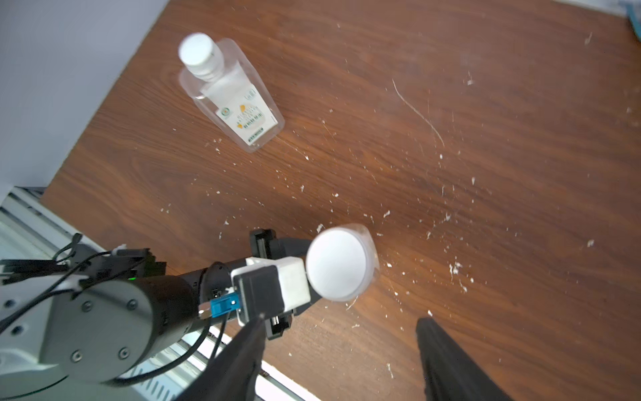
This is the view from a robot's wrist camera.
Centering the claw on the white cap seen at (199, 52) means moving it 14.5 centimetres to the left and 11.5 centimetres up.
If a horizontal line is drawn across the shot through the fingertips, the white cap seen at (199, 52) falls above it.
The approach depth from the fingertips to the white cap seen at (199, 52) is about 21.8 centimetres.
